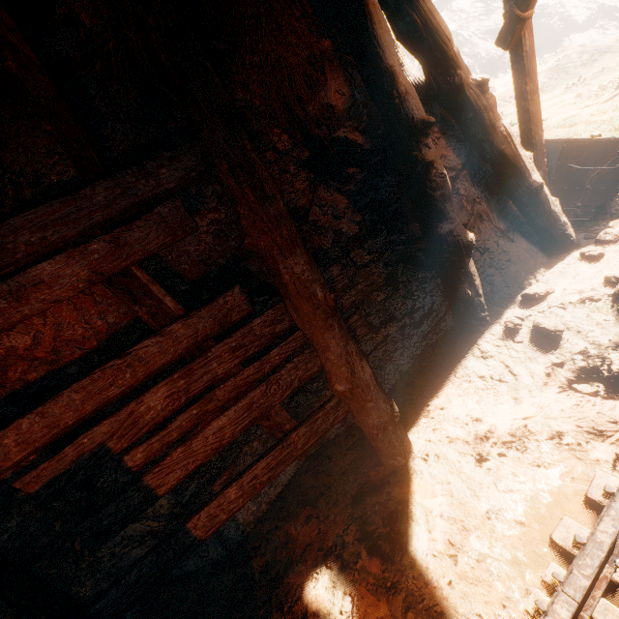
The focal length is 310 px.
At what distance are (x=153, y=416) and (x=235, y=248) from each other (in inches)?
58.8

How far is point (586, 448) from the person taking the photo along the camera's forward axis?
7.75 ft

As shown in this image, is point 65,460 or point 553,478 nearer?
point 65,460

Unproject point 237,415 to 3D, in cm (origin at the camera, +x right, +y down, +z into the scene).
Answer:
(-57, 84, 245)

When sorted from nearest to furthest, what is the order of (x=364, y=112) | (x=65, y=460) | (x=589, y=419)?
(x=65, y=460), (x=589, y=419), (x=364, y=112)

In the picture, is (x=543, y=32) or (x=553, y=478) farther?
(x=543, y=32)

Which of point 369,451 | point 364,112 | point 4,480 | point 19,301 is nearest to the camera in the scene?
point 19,301

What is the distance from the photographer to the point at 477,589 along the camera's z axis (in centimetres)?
193

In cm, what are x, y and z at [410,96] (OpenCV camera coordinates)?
(96, -203, 295)

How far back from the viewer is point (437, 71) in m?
3.22

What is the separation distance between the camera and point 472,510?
2.29m

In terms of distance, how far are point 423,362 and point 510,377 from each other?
93 cm

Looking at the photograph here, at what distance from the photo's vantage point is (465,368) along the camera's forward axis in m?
3.56

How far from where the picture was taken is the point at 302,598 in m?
2.43

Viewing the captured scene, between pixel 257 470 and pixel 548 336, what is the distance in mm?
3283

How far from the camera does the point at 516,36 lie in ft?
12.9

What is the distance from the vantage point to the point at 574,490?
2.18 metres

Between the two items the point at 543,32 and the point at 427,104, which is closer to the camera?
the point at 427,104

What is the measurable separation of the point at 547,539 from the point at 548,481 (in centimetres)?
40

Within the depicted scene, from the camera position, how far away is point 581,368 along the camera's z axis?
291cm

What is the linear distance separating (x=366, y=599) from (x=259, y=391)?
1.60m

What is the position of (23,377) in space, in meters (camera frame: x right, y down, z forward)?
(-1.99, 0.47, 2.15)

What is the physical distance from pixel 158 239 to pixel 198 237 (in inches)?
22.7
